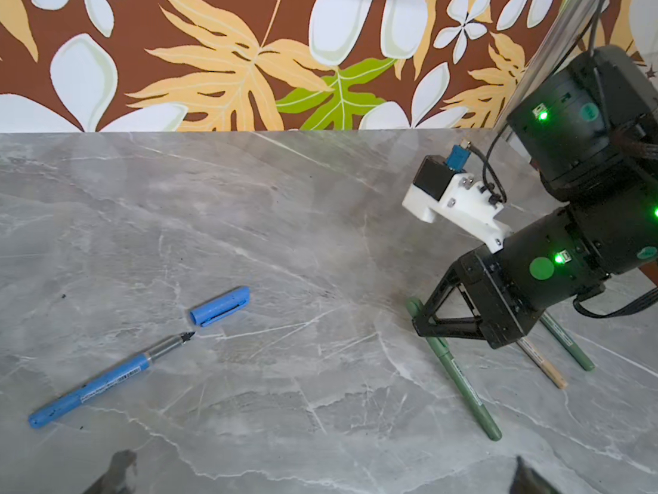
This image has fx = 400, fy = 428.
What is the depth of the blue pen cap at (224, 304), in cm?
34.9
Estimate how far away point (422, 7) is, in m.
0.55
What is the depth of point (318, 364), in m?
0.36
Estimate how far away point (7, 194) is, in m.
0.39
